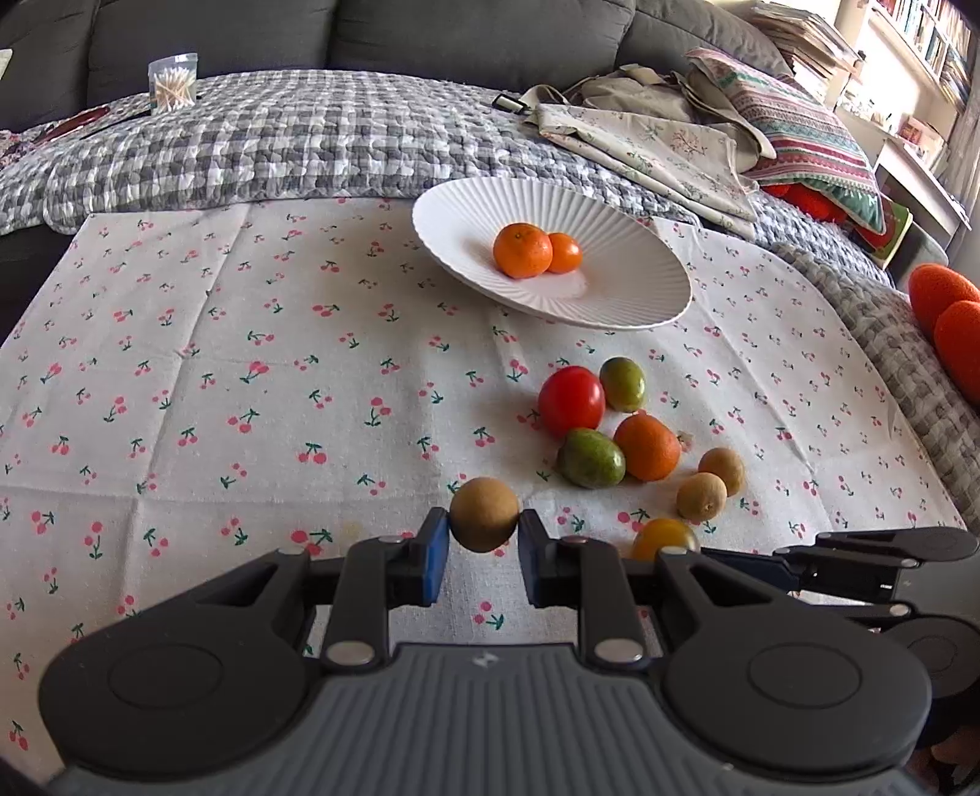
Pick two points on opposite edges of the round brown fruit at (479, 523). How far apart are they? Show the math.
True span ≈ 2.6 cm
Edges: (471, 550), (495, 478)
Span in pixels = √((495 − 471)² + (550 − 478)²) = 76 px
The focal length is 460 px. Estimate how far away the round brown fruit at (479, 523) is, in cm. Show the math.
Distance from the camera = focal length × true span ÷ span in pixels = 460 × 2.6 ÷ 76 = 15.7 cm
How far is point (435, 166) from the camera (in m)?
0.39
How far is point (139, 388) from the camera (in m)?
0.21
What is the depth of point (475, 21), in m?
0.62
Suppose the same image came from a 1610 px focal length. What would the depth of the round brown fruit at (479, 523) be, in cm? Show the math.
Distance from the camera = focal length × true span ÷ span in pixels = 1610 × 2.6 ÷ 76 = 55.1 cm
